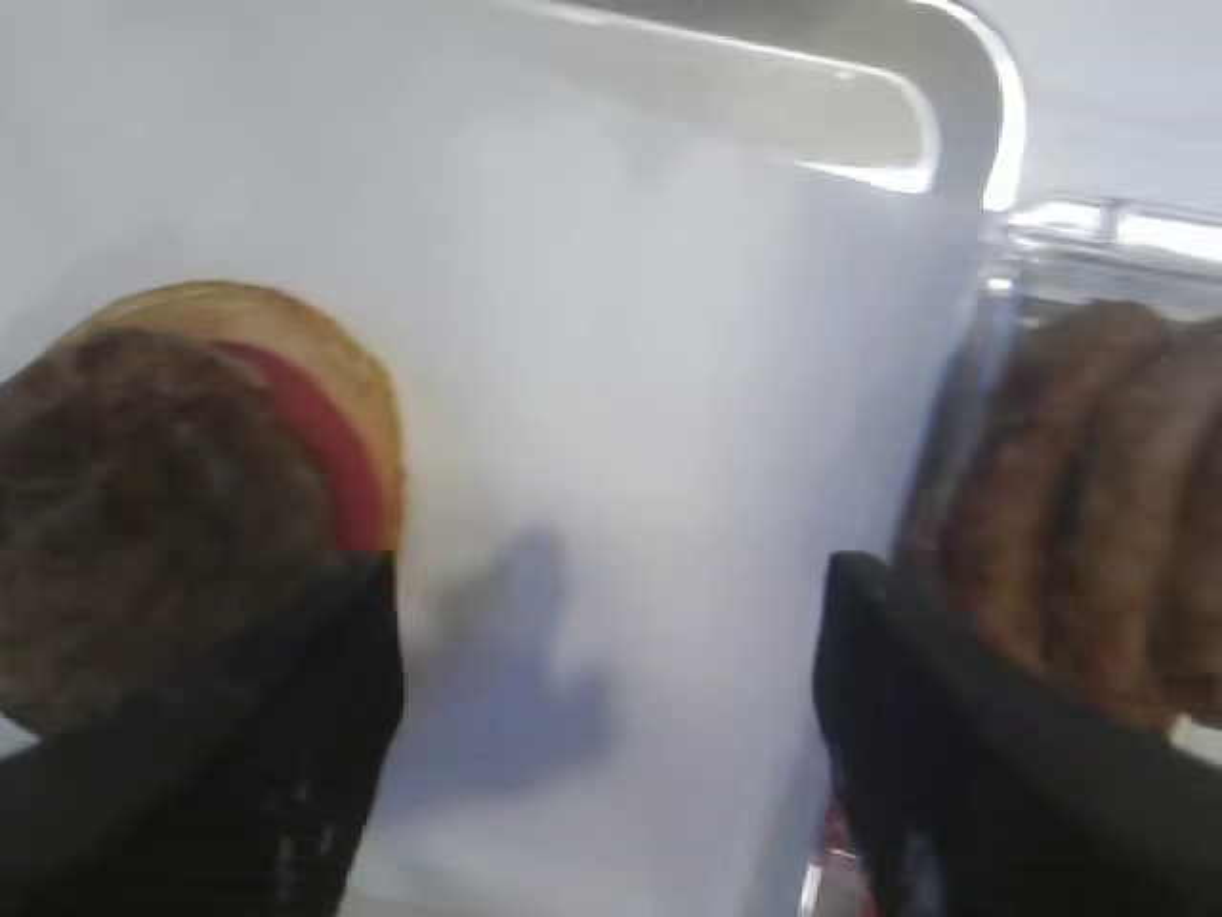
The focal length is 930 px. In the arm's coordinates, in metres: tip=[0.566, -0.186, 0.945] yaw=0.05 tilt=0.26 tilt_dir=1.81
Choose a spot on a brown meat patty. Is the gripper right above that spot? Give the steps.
Brown meat patty: pixel (163, 507)
Spot straight below the gripper: (634, 474)
Gap right in the image ≈ -0.099 m
Gap up in the image ≈ 0.000 m
Image right, in the arm's axes = (cos(yaw), sin(yaw)) = (cos(0.05), sin(0.05)) = (0.999, 0.050)
Image up, in the arm's axes = (-sin(yaw), cos(yaw)) = (-0.050, 0.999)
Move = gap right * image right + gap up * image up = -0.099 * (0.999, 0.050) + 0.000 * (-0.050, 0.999) = (-0.099, -0.005) m
Target = tip + move = (0.566, -0.186) + (-0.099, -0.005) = (0.467, -0.191) m
Length of the move = sqrt((-0.099)^2 + (-0.005)^2) = 0.099 m
Lined up (within 0.02 m)? 0.099 >= 0.02, so no
